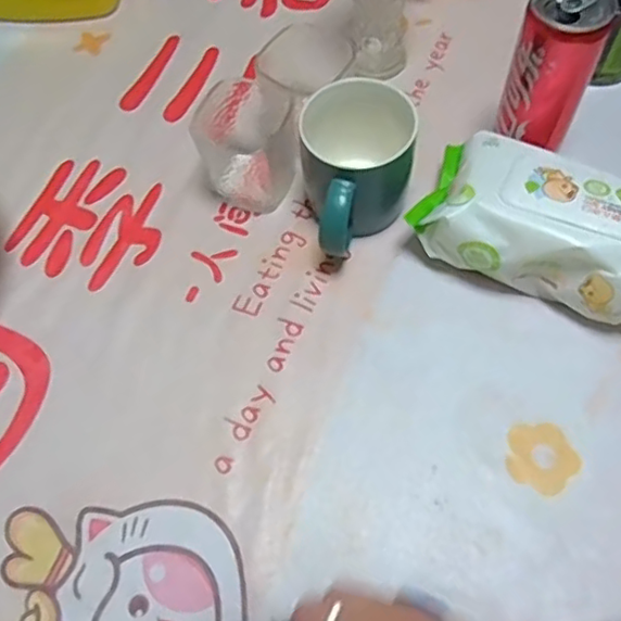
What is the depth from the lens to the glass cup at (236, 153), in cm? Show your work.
Opposite edges: (244, 77), (245, 210)
True span across the view ≈ 10.7 cm
Span in pixels = √((245 - 244)² + (210 - 77)²) = 133 px
Focal length ≈ 640 px
Distance = focal length × true span / span in pixels = 640 × 10.7 / 133 = 51.5 cm
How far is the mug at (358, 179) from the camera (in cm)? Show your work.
Opposite edges: (346, 77), (346, 258)
True span across the view ≈ 13.5 cm
Span in pixels = 258 - 77 = 181 px
Distance = focal length × true span / span in pixels = 640 × 13.5 / 181 = 47.7 cm
